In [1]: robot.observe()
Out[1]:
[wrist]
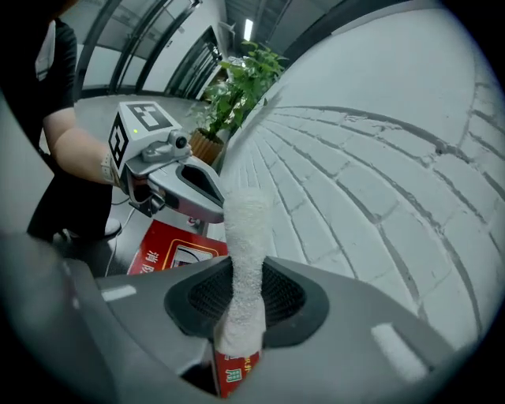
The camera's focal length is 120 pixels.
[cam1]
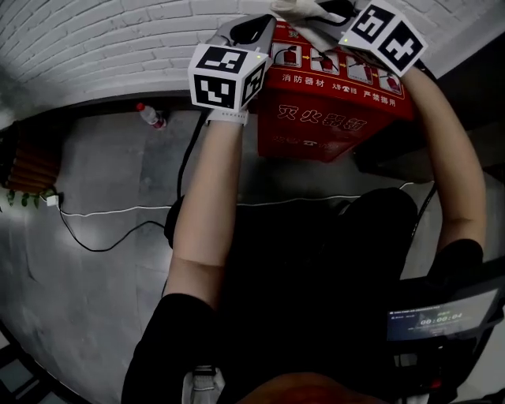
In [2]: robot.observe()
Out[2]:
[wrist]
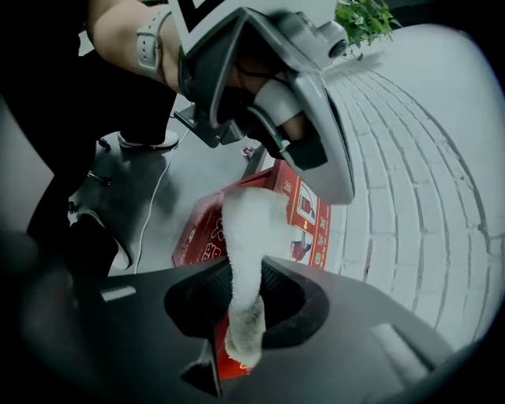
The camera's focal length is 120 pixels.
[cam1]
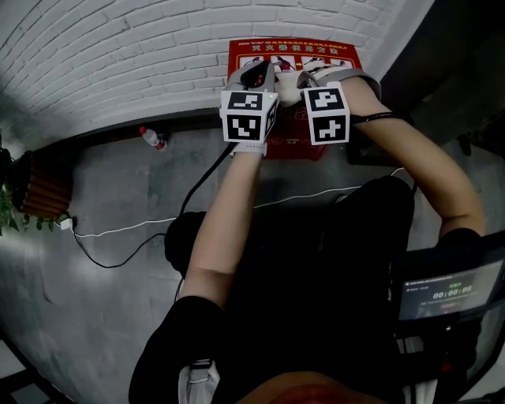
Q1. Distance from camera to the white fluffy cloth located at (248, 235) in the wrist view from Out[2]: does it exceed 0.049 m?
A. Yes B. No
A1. A.

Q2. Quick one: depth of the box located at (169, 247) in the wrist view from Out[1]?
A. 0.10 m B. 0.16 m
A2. B.

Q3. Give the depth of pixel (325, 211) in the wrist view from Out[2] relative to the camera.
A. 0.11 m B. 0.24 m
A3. B.

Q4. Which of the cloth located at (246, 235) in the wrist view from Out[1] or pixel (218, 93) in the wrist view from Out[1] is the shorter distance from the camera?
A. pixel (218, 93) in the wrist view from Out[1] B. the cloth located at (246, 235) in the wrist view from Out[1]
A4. B.

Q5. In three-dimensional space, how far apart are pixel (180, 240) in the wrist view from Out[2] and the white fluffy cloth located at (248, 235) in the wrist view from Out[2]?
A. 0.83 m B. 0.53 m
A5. B.

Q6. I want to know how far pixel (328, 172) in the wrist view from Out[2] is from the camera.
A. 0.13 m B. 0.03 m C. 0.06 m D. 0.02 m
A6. C.

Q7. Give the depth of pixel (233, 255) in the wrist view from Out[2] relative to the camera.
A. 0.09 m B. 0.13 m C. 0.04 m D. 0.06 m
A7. A.

